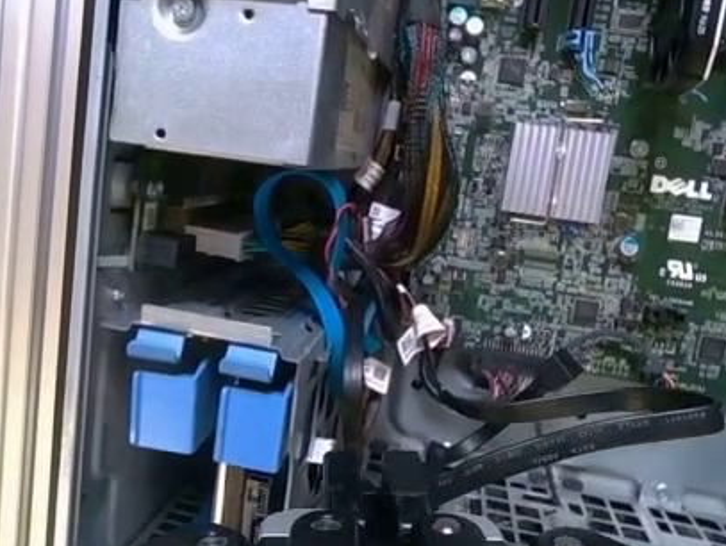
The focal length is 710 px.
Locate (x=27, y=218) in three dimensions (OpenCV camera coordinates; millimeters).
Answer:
(-193, -31, 391)

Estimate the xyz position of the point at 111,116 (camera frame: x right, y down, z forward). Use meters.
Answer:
(-0.076, -0.047, 0.206)

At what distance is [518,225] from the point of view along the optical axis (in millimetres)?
336

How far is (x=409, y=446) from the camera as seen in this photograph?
0.37m

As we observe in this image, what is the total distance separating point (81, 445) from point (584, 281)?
0.756 feet

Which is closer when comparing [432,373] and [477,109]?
[477,109]

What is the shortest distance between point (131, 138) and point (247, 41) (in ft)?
0.15

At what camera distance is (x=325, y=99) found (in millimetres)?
206

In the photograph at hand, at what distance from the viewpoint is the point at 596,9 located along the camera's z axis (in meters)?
0.32

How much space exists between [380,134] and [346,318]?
10.8 cm

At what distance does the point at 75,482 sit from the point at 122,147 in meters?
0.11

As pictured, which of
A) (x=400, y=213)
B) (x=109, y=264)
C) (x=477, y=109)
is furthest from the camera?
(x=477, y=109)

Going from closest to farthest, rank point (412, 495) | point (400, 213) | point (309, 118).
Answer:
point (412, 495)
point (309, 118)
point (400, 213)

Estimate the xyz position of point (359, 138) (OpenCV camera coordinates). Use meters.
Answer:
(-0.002, -0.055, 0.286)

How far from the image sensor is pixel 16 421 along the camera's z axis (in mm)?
410

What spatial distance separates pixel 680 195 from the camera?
12.79 inches

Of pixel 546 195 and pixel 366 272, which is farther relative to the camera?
pixel 546 195

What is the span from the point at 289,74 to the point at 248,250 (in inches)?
3.70

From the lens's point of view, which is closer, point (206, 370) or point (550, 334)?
point (206, 370)

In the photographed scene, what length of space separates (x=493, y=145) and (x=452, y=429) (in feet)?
0.47

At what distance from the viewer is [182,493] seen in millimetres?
338

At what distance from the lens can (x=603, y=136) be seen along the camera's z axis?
0.32 meters

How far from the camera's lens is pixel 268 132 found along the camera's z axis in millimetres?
199
